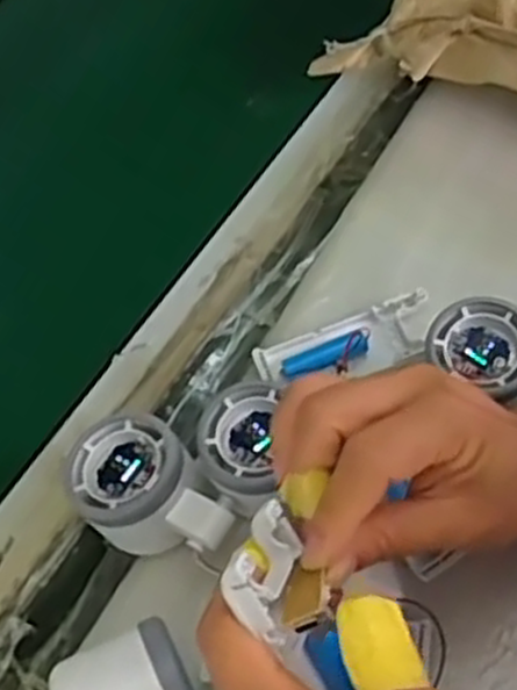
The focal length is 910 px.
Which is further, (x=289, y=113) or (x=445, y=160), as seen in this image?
(x=289, y=113)

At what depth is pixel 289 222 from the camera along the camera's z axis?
57.3 cm

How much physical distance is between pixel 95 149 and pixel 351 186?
215 mm

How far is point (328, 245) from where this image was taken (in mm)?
552

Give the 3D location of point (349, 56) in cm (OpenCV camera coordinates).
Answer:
(5.4, -17.0, 53.0)

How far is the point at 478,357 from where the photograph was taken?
45.1 centimetres

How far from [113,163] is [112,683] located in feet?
1.359

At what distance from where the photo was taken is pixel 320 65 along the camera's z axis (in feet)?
1.751

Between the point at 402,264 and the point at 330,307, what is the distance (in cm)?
5.0

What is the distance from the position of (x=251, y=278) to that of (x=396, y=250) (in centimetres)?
9.0

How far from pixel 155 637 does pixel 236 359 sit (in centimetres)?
17.4

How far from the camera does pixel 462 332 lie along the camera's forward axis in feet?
1.500

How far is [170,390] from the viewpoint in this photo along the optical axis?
1.725 ft

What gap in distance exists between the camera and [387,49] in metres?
0.518

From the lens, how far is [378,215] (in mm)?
550

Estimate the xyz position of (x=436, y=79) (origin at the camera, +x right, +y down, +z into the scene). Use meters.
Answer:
(0.116, -0.173, 0.581)

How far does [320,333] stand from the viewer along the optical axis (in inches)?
20.36

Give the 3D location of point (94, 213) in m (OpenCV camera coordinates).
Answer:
(-0.124, -0.102, 0.711)

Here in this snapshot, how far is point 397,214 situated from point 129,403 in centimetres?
19.6
